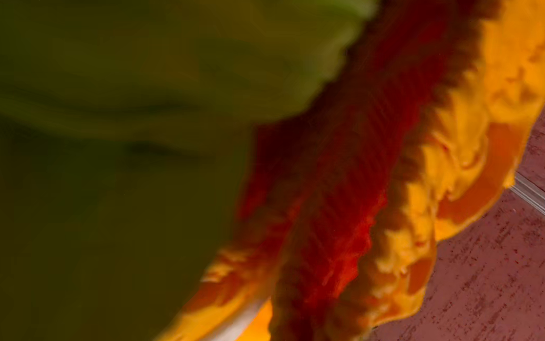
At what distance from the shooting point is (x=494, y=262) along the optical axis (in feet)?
2.706

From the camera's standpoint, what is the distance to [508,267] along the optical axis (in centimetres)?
81.4

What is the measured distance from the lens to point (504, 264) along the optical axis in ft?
2.683

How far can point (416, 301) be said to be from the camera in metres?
0.101

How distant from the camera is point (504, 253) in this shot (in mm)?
822

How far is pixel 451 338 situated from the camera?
82.7cm

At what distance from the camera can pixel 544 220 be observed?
806 millimetres
